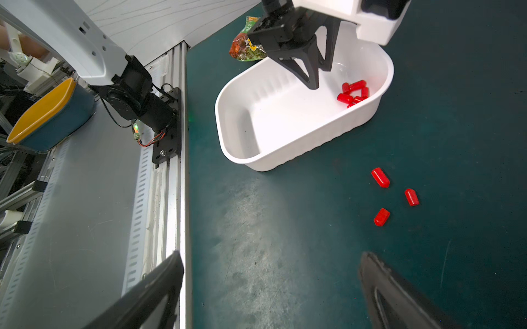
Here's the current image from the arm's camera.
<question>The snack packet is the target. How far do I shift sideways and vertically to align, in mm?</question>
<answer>Left 51 millimetres, up 106 millimetres.</answer>
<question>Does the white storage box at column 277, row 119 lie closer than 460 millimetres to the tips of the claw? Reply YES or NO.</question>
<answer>YES.</answer>
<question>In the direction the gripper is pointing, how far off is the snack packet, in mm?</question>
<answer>Roughly 403 millimetres.</answer>
